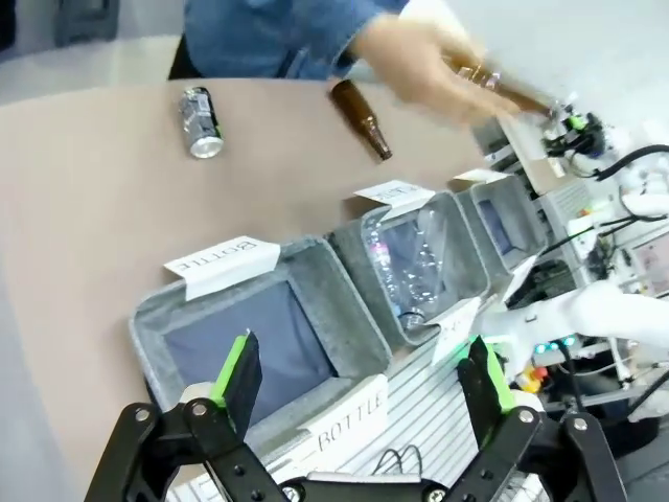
From the camera's viewpoint, the closer of the spot at column 328, row 251 and the spot at column 612, row 166 is the spot at column 328, row 251.
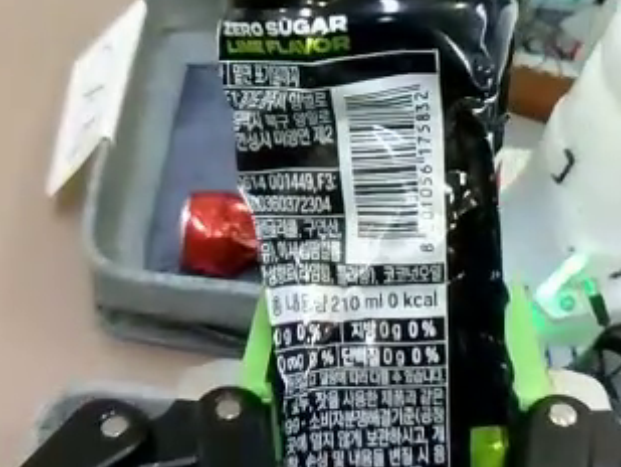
From the camera's viewpoint, the closer of the spot at column 601, row 248 and the red can @ column 220, row 234 is the red can @ column 220, row 234.
